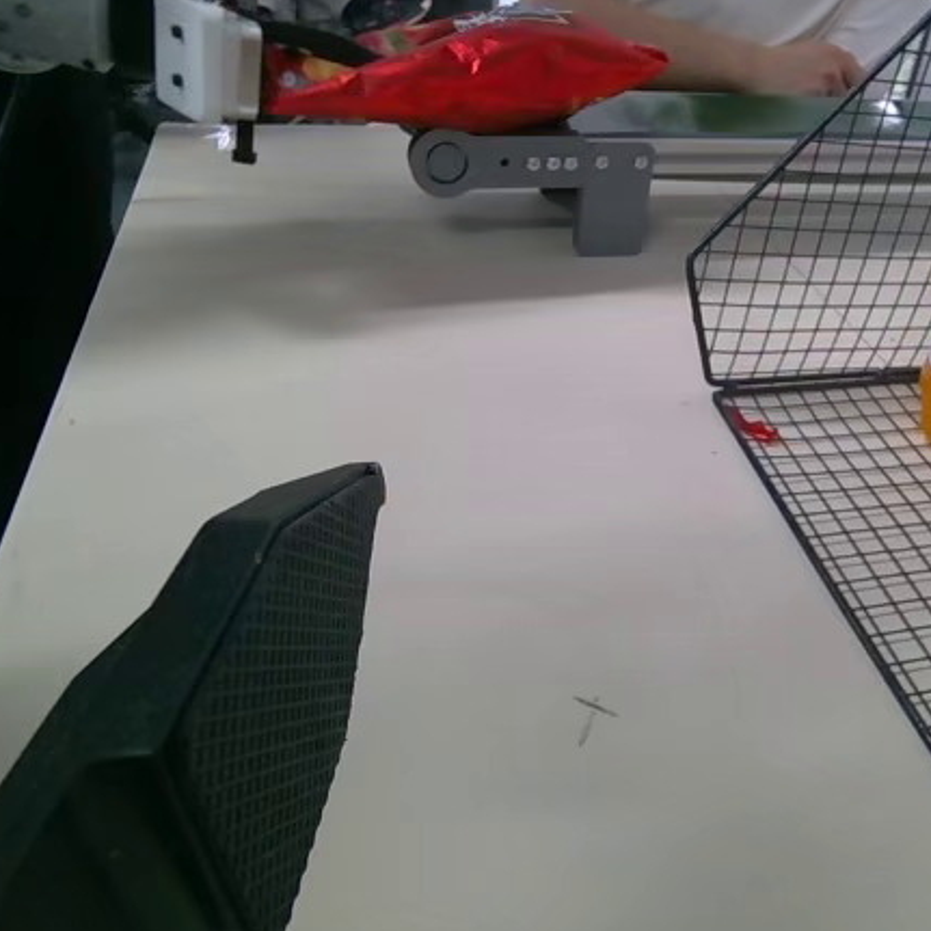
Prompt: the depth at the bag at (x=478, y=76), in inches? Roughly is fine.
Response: The bag at (x=478, y=76) sits about 18 inches away.

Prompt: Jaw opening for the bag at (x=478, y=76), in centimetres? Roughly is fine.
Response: Something like 6 centimetres.

